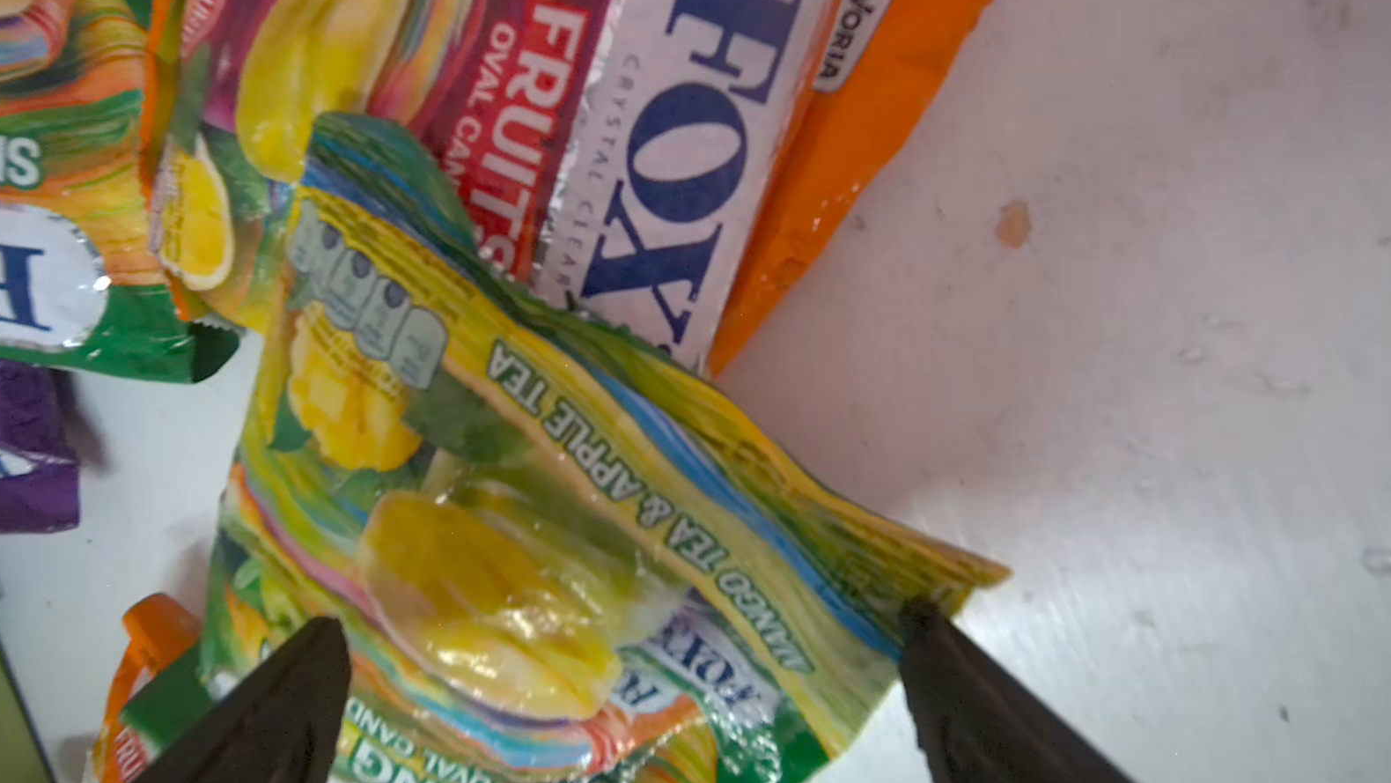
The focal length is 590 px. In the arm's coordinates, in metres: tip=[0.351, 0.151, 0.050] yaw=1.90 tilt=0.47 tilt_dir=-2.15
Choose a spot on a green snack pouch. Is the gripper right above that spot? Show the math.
Green snack pouch: at (616, 604)
Going straight down, the gripper lands at: (623, 649)
Offset right in the image: about -0.001 m
Offset up in the image: about 0.008 m
Image right, in the arm's axes = (cos(yaw), sin(yaw)) = (cos(1.90), sin(1.90)) = (-0.323, 0.946)
Image up, in the arm's axes = (-sin(yaw), cos(yaw)) = (-0.946, -0.323)
Move = offset right * image right + offset up * image up = -0.001 * (-0.323, 0.946) + 0.008 * (-0.946, -0.323) = (-0.007, -0.004) m
Goal = tip + move = (0.351, 0.151) + (-0.007, -0.004) = (0.344, 0.147) m
Length of the move = sqrt((-0.007)^2 + (-0.004)^2) = 0.008 m
Lined up (within 0.02 m)? 0.008 < 0.02, so yes
